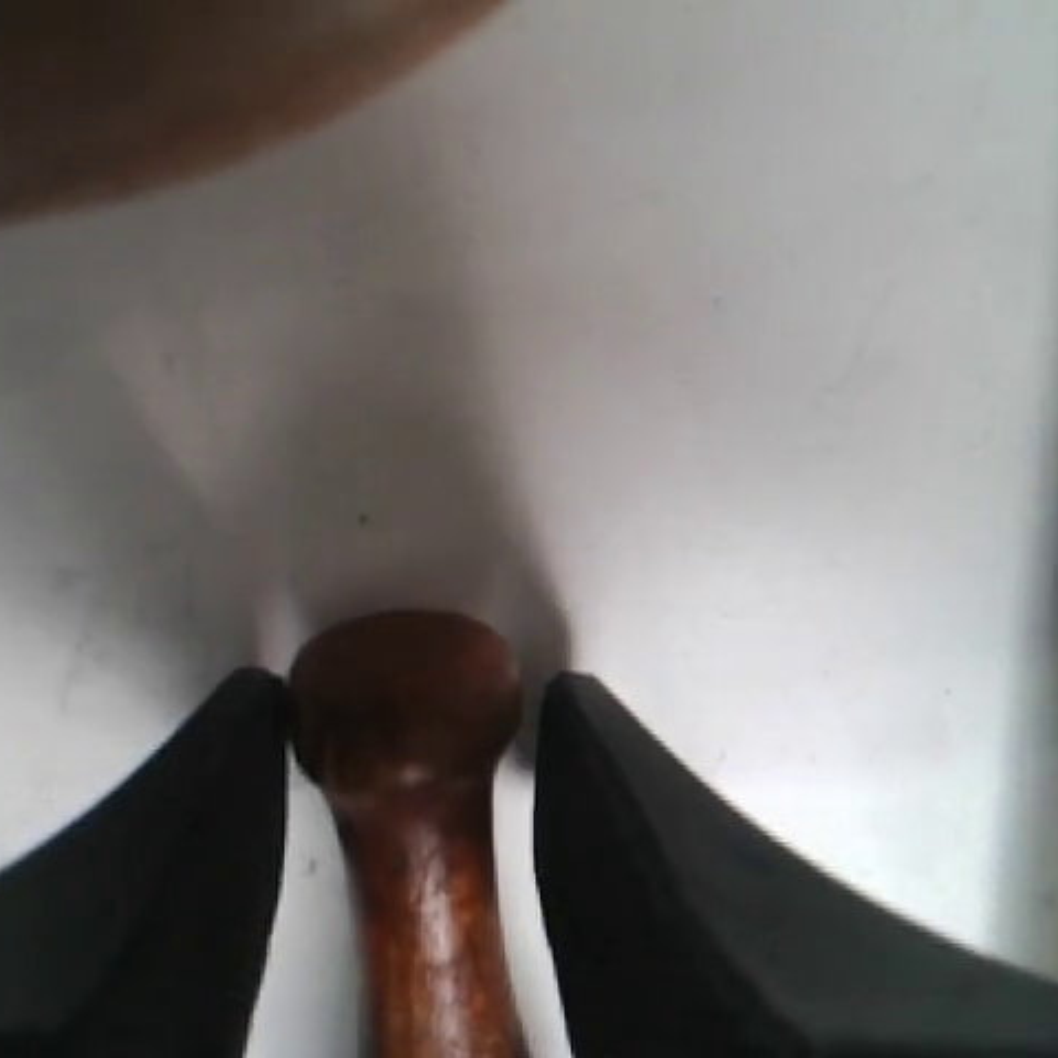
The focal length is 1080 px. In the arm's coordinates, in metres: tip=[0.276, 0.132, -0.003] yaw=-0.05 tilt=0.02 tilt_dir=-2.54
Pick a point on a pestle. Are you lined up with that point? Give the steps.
Pestle: at (413, 695)
Going straight down, the gripper lands at: (404, 790)
Error right in the image ≈ 0.001 m
Error up in the image ≈ 0.016 m
Image right, in the arm's axes = (cos(yaw), sin(yaw)) = (cos(-0.05), sin(-0.05)) = (0.999, -0.050)
Image up, in the arm's axes = (-sin(yaw), cos(yaw)) = (0.050, 0.999)
Move = error right × image right + error up × image up = 0.001 × (0.999, -0.050) + 0.016 × (0.050, 0.999) = (0.002, 0.016) m
Target = tip + move = (0.276, 0.132) + (0.002, 0.016) = (0.278, 0.148) m
Length of the move = √(0.002² + 0.016²) = 0.016 m
Lined up (within 0.02 m)? 0.016 < 0.02, so yes
